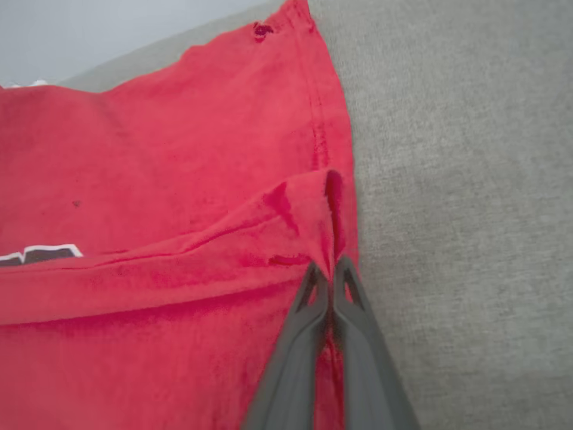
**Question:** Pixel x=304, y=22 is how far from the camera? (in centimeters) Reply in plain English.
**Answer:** The camera is separated from pixel x=304, y=22 by 18.1 centimeters.

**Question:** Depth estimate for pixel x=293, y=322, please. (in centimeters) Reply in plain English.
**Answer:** From the viewpoint of this photo, pixel x=293, y=322 is 7.4 centimeters away.

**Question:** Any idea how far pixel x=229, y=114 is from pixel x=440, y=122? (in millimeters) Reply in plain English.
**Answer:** The straight-line distance between pixel x=229, y=114 and pixel x=440, y=122 is 110 millimeters.

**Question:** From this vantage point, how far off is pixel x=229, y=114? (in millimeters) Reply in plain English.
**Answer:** The camera is separated from pixel x=229, y=114 by 166 millimeters.

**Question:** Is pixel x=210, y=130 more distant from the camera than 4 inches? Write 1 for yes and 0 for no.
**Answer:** 1

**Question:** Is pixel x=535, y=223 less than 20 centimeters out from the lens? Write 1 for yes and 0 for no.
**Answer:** 1

